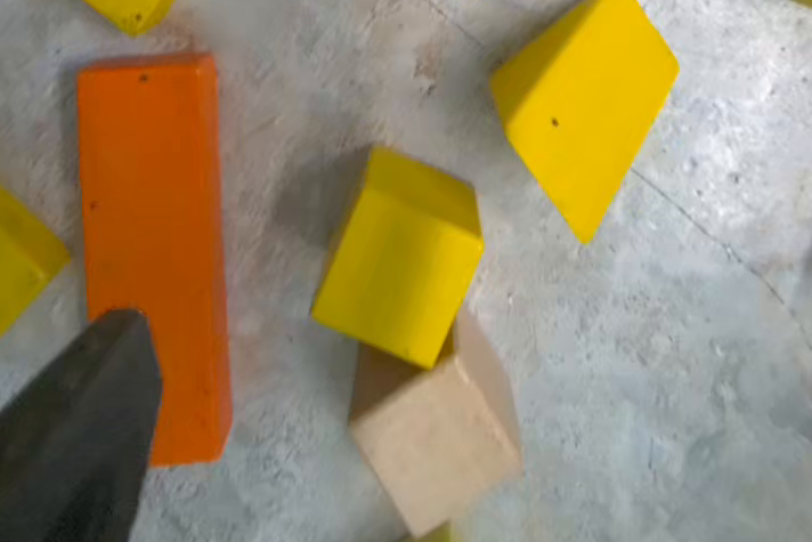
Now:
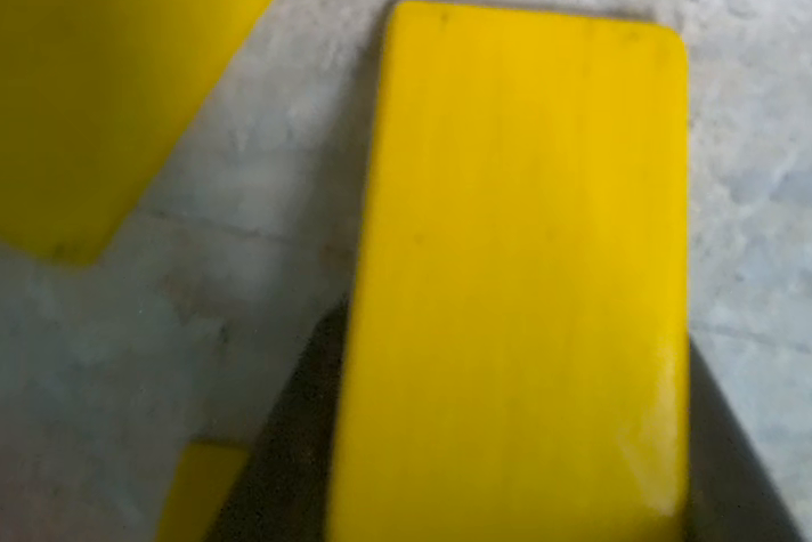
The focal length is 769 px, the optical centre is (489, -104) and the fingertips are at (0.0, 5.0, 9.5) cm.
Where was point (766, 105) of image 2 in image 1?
[696, 58]
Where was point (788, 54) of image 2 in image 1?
[710, 36]
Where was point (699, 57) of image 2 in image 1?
[677, 24]
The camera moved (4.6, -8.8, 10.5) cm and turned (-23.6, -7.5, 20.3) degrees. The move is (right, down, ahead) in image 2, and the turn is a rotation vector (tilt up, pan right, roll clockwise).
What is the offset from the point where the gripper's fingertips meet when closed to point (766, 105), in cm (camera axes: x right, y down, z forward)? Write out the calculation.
Same point in image 1: (696, 58)
Lens distortion: small
With the camera's turn undone = (696, 58) rotated by (23.6, 7.5, -20.3) degrees = (802, -365)
Disparity in y = -365 - 105 = -470 px
Pixels from centre = -365 - (-104) = -261 px
Depth = (focal length × move down - pixels from centre × move ahead) / disparity = (769 × (-8.8) - (-261) × 10.5) / (-470) = (-6767.2 - (-2740.5)) / (-470) = -4026.7 / (-470) = 8.6 cm
Right of the camera = (x - centre x) × depth / focal length = (766 - 489) × 8.6 / 769 = 3.1 cm
Down from the camera = (y - centre y) × depth / focal length = (105 - (-104)) × 8.6 / 769 = 2.3 cm
Offset = (right, down, depth) - fingertips = (3.1, 2.3, 8.6) - (0.0, 5.0, 9.5) = (3.1, -2.7, -0.9) cm
Would closing now pinch that exact spot? no
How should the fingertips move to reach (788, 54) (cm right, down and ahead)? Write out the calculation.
Same point in image 1: (710, 36)
Lens distortion: small
With the camera's turn undone = (710, 36) rotated by (23.6, 7.5, -20.3) degrees = (812, -394)
Disparity in y = -394 - 54 = -448 px
Pixels from centre = -394 - (-104) = -290 px
Depth = (focal length × move down - pixels from centre × move ahead) / disparity = (769 × (-8.8) - (-290) × 10.5) / (-448) = (-6767.2 - (-3045)) / (-448) = -3722.2 / (-448) = 8.3 cm
Right of the camera = (x - centre x) × depth / focal length = (788 - 489) × 8.3 / 769 = 3.2 cm
Down from the camera = (y - centre y) × depth / focal length = (54 - (-104)) × 8.3 / 769 = 1.7 cm
Offset = (right, down, depth) - fingertips = (3.2, 1.7, 8.3) - (0.0, 5.0, 9.5) = (3.2, -3.3, -1.2) cm
Would closing now pinch that exact spot? no
